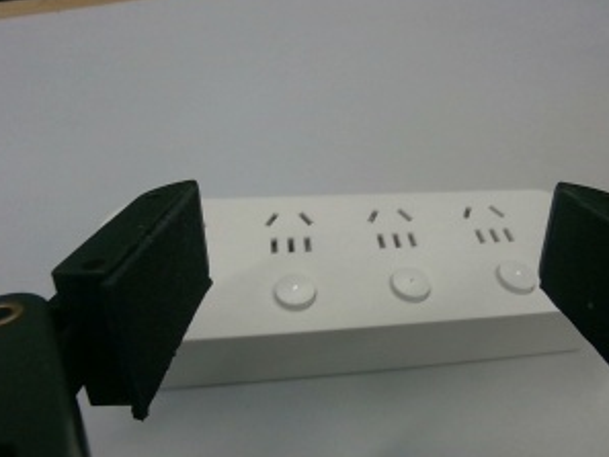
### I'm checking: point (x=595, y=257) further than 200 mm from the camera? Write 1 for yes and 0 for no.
0

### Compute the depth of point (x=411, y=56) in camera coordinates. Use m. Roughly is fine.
Looks like 0.38 m.

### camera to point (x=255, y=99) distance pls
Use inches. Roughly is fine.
I'd say 12 in.

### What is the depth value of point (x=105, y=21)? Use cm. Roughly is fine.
I'd estimate 41 cm.

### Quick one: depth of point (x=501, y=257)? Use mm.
171 mm from the camera.

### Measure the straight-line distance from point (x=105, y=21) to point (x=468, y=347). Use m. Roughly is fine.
Somewhere around 0.41 m.

